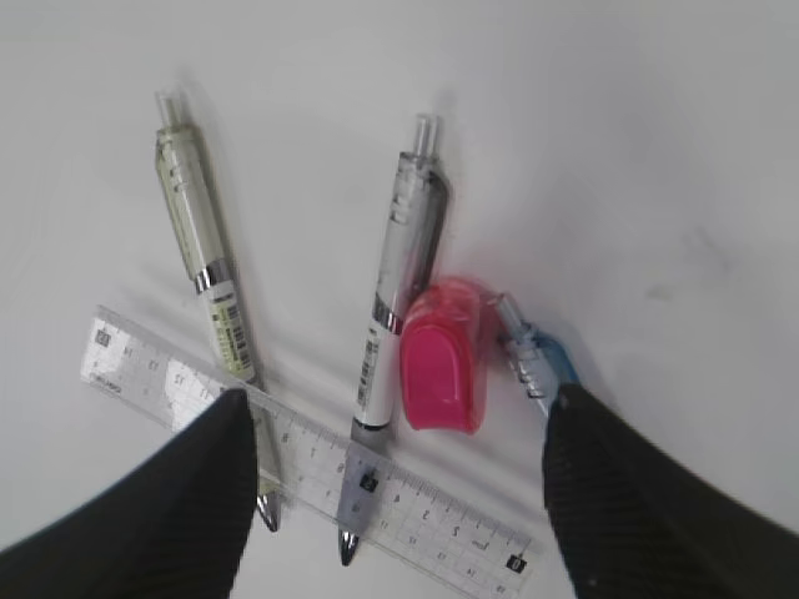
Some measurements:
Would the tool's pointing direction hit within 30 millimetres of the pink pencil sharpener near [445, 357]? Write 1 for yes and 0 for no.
1

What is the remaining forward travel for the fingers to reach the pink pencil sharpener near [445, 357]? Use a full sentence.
The forward distance from the fingertips along the gripper's axis to the pink pencil sharpener near [445, 357] is 28 millimetres.

